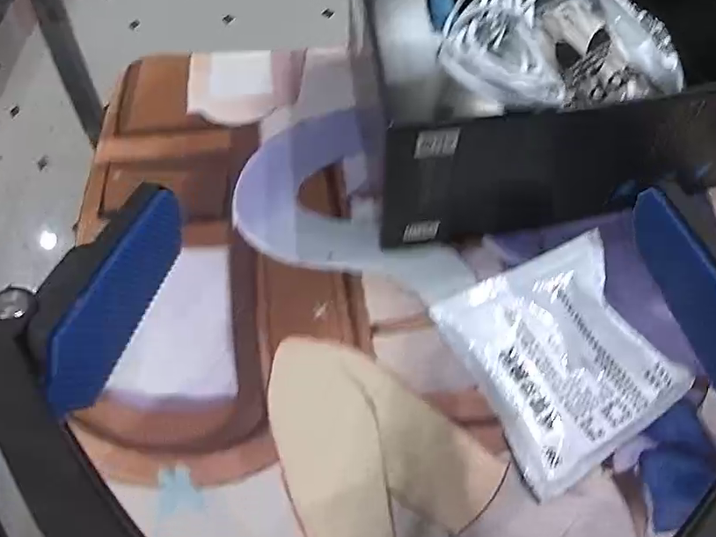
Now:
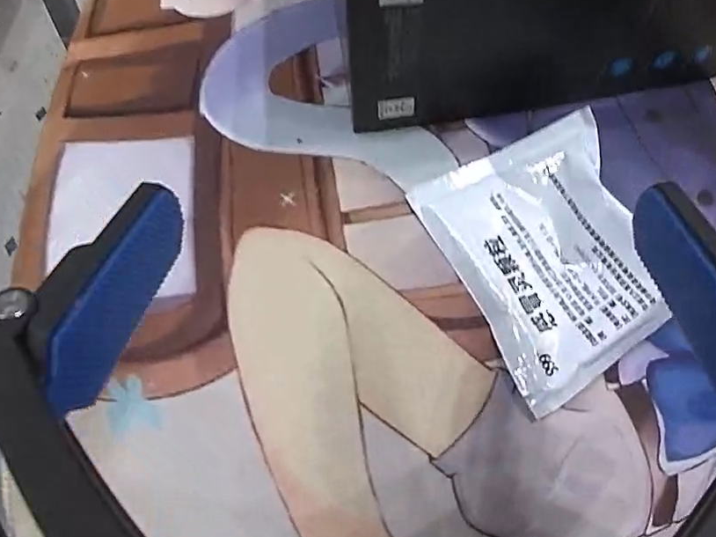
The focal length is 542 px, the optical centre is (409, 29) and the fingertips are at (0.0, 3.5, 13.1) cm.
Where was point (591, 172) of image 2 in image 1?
[596, 291]
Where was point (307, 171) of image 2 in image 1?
[337, 284]
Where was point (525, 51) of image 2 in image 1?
[540, 180]
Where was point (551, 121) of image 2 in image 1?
[561, 241]
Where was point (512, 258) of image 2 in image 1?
[523, 367]
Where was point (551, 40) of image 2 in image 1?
[565, 169]
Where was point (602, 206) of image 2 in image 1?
[604, 322]
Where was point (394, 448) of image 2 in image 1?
[419, 528]
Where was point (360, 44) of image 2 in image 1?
[393, 180]
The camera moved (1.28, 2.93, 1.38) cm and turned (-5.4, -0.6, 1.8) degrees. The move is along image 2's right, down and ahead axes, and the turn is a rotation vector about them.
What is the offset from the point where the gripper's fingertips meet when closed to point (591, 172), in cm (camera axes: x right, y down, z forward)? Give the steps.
Match in image 1: (596, 291)
Lens distortion: too large to triangulate
Depth by eye ≈ 16.5 cm
Right of the camera ≈ 5.9 cm
Down from the camera ≈ 4.6 cm
Offset = (right, down, depth) - fingertips = (5.9, 4.6, 16.5) - (0.0, 3.5, 13.1) = (5.9, 1.1, 3.4) cm
Between the fingers? no
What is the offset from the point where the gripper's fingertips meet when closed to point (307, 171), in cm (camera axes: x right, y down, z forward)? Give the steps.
Match in image 1: (337, 284)
Lens distortion: too large to triangulate
Depth by eye ≈ 17.9 cm
Right of the camera ≈ -3.5 cm
Down from the camera ≈ 4.9 cm
Offset = (right, down, depth) - fingertips = (-3.5, 4.9, 17.9) - (0.0, 3.5, 13.1) = (-3.5, 1.4, 4.8) cm
Between the fingers? no
